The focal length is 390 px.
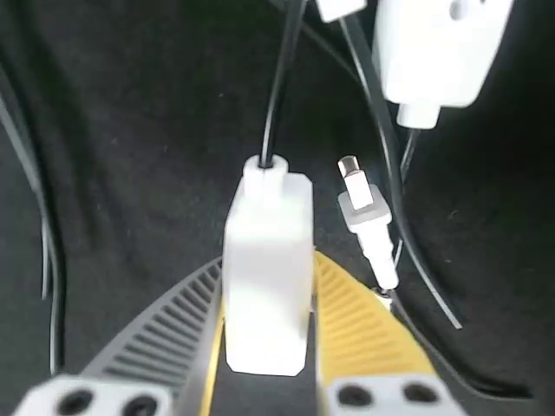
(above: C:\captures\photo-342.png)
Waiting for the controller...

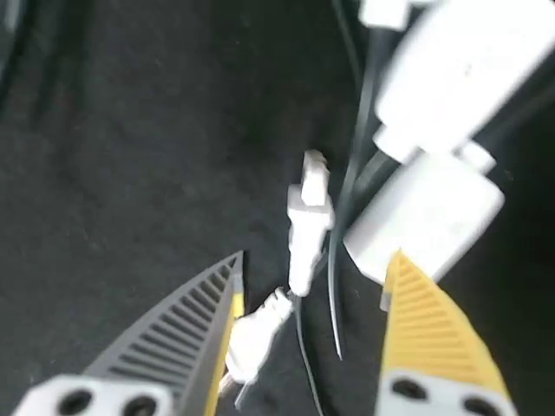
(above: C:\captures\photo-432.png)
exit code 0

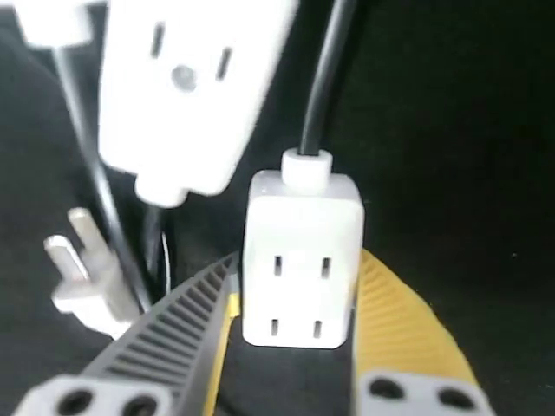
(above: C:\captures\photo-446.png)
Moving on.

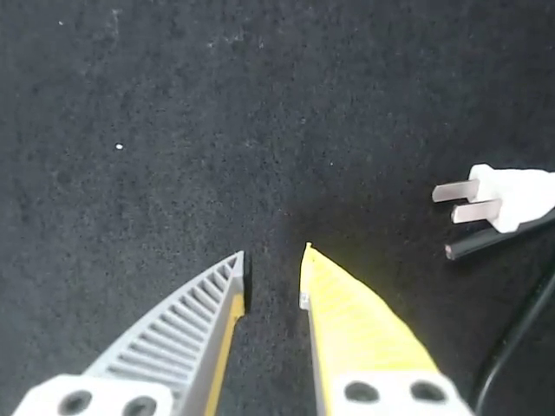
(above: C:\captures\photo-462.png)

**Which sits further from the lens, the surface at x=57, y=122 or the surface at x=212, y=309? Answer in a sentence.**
Between the surface at x=57, y=122 and the surface at x=212, y=309, the one that lies farther from the camera is the surface at x=57, y=122.

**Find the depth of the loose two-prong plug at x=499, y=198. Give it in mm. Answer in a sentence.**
The camera sees the loose two-prong plug at x=499, y=198 at a depth of 122 mm.

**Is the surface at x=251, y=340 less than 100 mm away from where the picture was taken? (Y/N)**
N

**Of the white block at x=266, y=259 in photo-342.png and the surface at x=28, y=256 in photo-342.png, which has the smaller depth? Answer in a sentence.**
Checking the white block at x=266, y=259 in photo-342.png against the surface at x=28, y=256 in photo-342.png, the one with less depth is the white block at x=266, y=259 in photo-342.png.

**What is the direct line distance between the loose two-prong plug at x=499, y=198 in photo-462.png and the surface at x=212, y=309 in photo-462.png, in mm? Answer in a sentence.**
The Euclidean distance from the loose two-prong plug at x=499, y=198 in photo-462.png to the surface at x=212, y=309 in photo-462.png measures 93 mm.

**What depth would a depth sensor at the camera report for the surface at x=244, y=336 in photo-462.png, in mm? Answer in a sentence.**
The picture puts the surface at x=244, y=336 in photo-462.png at a depth of 150 mm.

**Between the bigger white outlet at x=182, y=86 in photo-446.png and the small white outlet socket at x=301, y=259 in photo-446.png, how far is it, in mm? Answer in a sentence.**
The 3D distance between the small white outlet socket at x=301, y=259 in photo-446.png and the bigger white outlet at x=182, y=86 in photo-446.png comes to 49 mm.

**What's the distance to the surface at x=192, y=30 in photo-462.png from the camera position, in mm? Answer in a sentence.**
The distance between the lens and the surface at x=192, y=30 in photo-462.png is 142 mm.

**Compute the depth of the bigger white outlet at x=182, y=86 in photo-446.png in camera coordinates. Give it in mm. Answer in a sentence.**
The depth of the bigger white outlet at x=182, y=86 in photo-446.png is 74 mm.

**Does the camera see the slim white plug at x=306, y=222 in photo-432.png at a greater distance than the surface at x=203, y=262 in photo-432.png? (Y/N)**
N

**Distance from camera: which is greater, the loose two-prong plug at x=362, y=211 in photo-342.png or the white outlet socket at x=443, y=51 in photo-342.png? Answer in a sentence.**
Of the loose two-prong plug at x=362, y=211 in photo-342.png and the white outlet socket at x=443, y=51 in photo-342.png, the more remote from the camera is the loose two-prong plug.

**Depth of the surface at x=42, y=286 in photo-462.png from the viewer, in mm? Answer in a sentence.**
Relative to the camera, the surface at x=42, y=286 in photo-462.png sits at a depth of 157 mm.

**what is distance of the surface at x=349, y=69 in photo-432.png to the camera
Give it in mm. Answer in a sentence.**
The surface at x=349, y=69 in photo-432.png sits 128 mm from the camera.

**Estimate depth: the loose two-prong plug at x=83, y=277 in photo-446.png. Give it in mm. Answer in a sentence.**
The loose two-prong plug at x=83, y=277 in photo-446.png is at a depth of 104 mm.

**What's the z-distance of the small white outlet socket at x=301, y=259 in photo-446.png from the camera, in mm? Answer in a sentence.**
In camera coordinates, the small white outlet socket at x=301, y=259 in photo-446.png has a depth of 97 mm.

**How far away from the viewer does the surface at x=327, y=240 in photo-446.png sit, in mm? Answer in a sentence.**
In camera coordinates, the surface at x=327, y=240 in photo-446.png has a depth of 95 mm.

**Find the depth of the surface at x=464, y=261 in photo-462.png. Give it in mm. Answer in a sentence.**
The z-distance from the camera to the surface at x=464, y=261 in photo-462.png is 141 mm.

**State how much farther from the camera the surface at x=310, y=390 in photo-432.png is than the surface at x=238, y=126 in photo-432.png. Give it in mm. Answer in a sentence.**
The surface at x=310, y=390 in photo-432.png is more remote from the camera than the surface at x=238, y=126 in photo-432.png by 53 mm.

